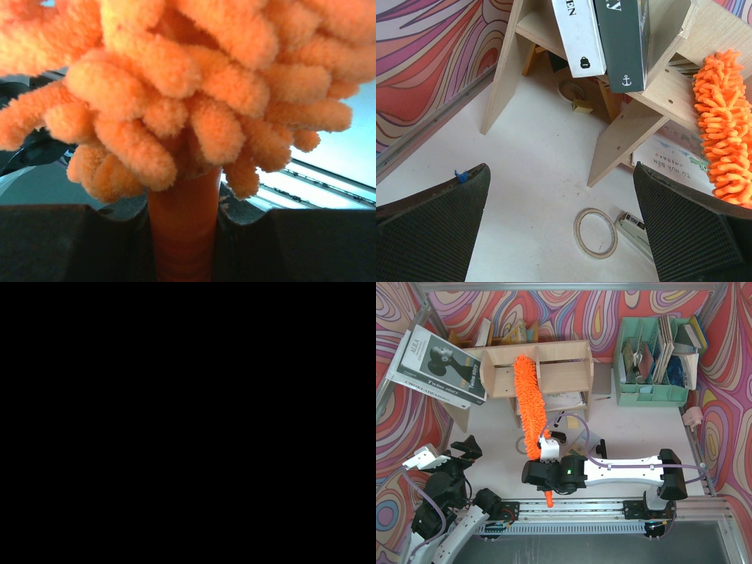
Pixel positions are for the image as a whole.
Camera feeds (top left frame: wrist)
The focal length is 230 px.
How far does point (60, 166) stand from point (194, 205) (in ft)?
1.307

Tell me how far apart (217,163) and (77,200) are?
425mm

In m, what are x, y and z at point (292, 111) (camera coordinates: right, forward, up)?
(0.029, 0.064, 0.009)

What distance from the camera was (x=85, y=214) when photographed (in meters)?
0.036

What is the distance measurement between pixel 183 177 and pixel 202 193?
0.035ft

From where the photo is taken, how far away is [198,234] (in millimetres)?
81

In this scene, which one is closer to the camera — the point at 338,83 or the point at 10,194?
the point at 338,83

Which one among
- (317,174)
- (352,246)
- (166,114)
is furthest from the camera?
(317,174)

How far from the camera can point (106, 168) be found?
0.218 ft

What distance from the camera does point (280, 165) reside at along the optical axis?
0.066 metres

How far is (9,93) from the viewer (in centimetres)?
22.7

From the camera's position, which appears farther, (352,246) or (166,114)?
(166,114)

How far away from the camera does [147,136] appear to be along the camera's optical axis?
0.057 m

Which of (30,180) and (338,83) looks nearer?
(338,83)

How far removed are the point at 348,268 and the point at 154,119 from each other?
44 mm

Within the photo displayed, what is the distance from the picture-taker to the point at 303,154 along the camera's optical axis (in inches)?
10.77

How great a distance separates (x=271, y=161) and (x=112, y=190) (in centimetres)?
4.6

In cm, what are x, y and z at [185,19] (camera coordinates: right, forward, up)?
(0.0, 5.1, 2.7)

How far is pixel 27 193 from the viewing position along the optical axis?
1.484 feet

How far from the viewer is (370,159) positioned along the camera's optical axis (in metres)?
0.253

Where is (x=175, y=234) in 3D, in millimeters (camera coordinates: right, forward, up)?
(-4, 81, -32)

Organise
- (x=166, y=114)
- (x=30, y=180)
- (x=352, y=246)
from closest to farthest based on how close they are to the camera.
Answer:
1. (x=352, y=246)
2. (x=166, y=114)
3. (x=30, y=180)

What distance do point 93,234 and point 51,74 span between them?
1.266 ft
